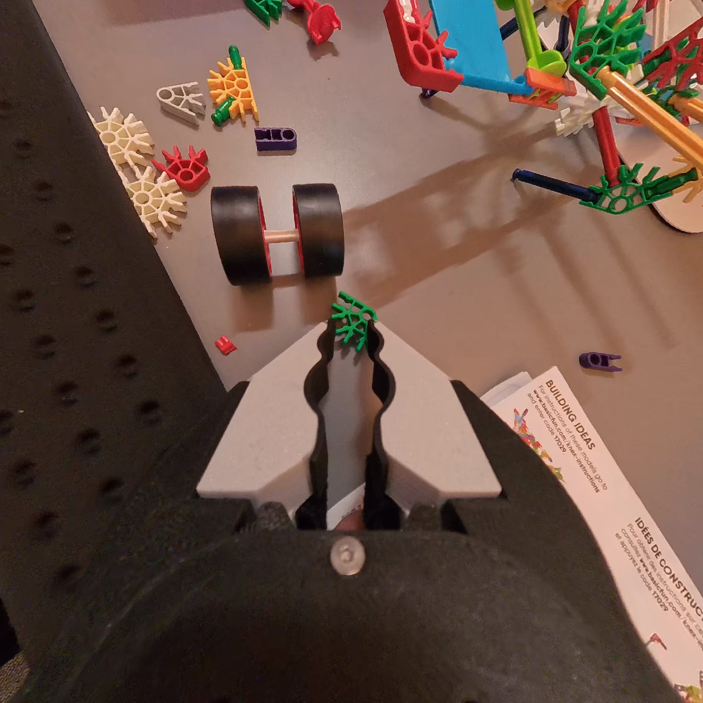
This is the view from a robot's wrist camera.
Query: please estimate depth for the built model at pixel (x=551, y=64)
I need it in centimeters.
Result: 12.2
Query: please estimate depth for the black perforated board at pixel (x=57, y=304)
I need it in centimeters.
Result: 12.3
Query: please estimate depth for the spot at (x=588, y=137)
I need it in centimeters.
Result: 21.5
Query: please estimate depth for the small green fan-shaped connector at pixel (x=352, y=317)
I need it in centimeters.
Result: 16.1
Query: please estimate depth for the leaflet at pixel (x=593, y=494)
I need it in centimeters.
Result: 14.8
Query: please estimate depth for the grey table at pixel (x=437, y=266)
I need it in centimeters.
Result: 17.8
